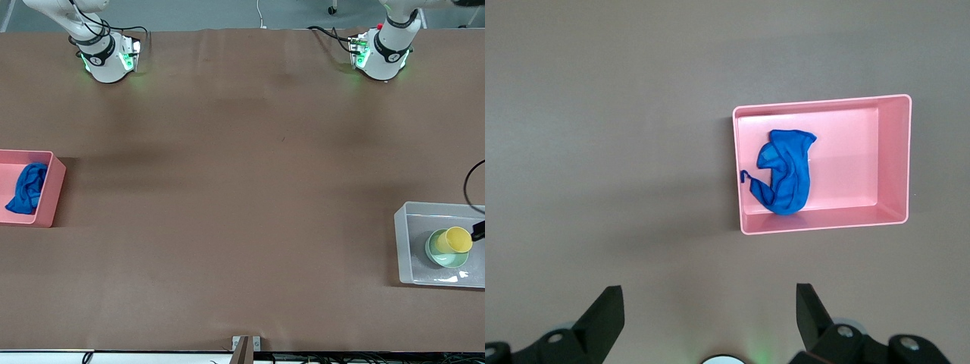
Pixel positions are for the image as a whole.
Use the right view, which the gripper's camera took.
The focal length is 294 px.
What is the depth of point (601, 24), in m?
0.588
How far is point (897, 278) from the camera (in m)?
0.682
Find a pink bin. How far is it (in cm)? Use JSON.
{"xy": [894, 159], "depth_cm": 57.4}
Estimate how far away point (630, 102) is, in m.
0.615
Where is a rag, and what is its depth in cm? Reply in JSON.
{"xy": [788, 172], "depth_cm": 60.7}
